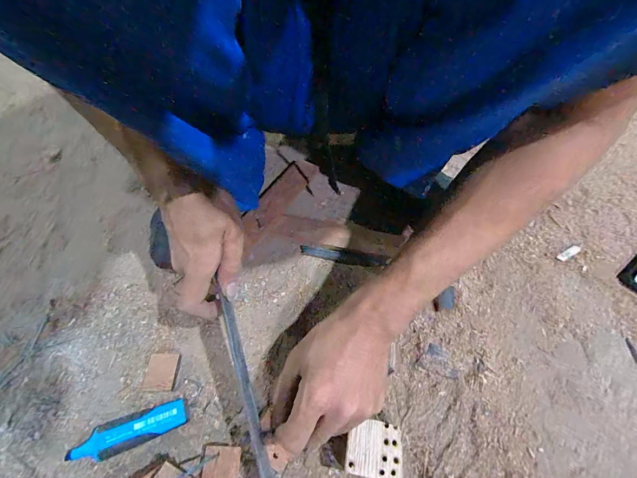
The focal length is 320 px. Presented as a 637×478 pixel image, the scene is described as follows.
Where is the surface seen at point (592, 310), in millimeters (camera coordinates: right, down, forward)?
(324, 85, 382)

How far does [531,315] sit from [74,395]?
49.5cm

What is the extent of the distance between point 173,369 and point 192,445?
2.82 inches

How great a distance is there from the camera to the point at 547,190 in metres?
0.255

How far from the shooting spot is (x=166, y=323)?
354mm

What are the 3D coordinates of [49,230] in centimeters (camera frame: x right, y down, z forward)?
(-36.1, -1.1, 42.5)

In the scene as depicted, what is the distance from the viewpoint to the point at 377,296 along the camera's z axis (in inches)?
11.05

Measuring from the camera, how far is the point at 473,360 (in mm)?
341

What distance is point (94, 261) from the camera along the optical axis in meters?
0.399

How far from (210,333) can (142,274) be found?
0.118 m

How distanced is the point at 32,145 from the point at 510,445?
2.520 ft

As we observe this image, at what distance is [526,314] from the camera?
37.4cm

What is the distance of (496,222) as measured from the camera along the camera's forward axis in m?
0.267

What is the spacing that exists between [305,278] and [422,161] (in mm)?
189

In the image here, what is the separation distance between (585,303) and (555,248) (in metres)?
0.077

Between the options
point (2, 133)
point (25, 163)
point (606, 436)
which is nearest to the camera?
point (606, 436)

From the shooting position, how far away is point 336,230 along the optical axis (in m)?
0.433

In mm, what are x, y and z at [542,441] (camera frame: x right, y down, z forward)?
(211, 191, 305)

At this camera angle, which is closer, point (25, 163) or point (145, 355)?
point (145, 355)

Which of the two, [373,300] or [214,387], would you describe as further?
[214,387]

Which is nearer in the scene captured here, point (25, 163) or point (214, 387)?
point (214, 387)

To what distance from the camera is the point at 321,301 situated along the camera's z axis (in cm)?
37.9

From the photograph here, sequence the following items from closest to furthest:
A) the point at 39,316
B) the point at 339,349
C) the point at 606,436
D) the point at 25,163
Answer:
the point at 339,349, the point at 606,436, the point at 39,316, the point at 25,163
